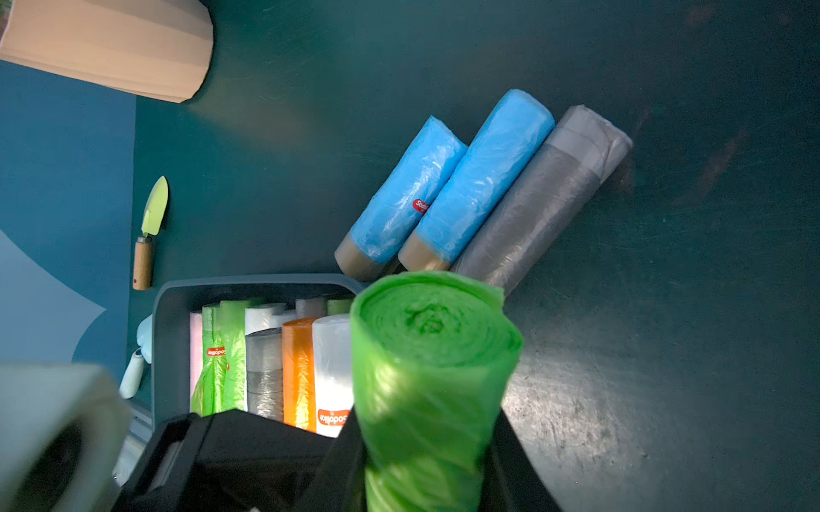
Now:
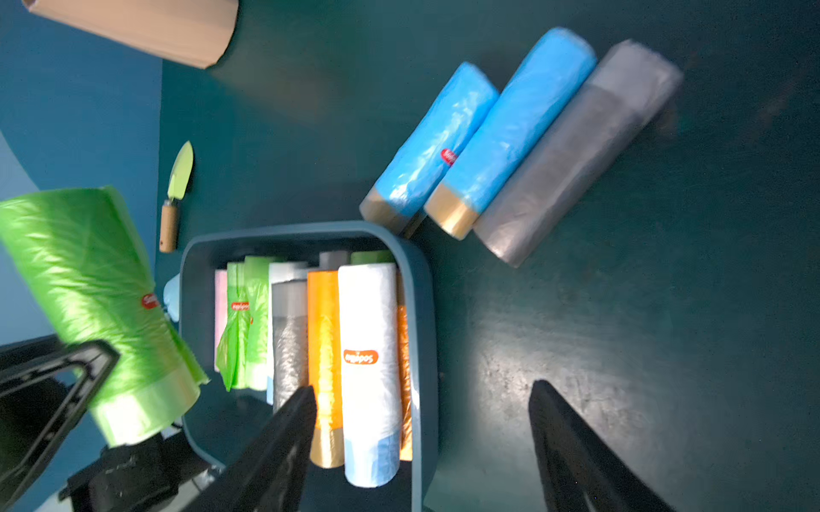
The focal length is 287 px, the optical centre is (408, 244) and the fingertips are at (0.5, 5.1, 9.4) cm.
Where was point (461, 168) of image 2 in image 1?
[432, 219]
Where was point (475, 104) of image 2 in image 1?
[444, 158]
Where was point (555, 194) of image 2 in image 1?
[522, 249]
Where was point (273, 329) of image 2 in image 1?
[249, 383]
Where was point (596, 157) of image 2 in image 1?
[558, 214]
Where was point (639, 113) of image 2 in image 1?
[596, 174]
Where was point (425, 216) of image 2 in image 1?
[398, 264]
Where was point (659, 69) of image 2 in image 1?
[611, 134]
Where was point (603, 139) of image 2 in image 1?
[564, 198]
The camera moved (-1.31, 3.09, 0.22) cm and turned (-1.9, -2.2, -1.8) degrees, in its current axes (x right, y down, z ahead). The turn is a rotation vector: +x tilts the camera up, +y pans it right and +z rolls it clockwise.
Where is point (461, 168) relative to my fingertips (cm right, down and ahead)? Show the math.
In image 1: (432, 219)
Lens distortion: small, but non-square pixels can throw off triangulation
Estimated depth ≈ 23.1 cm
Right of the camera ≈ 4.2 cm
Down from the camera ≈ -5.7 cm
From the fingertips = (right, down, depth) - fingertips = (4.2, -5.7, 23.1) - (0.5, 5.1, 9.4) = (3.7, -10.8, 13.7) cm
Is that point where the fingertips would close? no
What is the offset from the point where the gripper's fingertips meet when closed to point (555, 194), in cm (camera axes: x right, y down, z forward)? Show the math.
In image 1: (522, 249)
Lens distortion: small, but non-square pixels can throw off triangulation
Estimated depth ≈ 19.9 cm
Right of the camera ≈ 10.2 cm
Down from the camera ≈ -3.2 cm
From the fingertips = (right, down, depth) - fingertips = (10.2, -3.2, 19.9) - (0.5, 5.1, 9.4) = (9.7, -8.3, 10.5) cm
Is that point where the fingertips would close? no
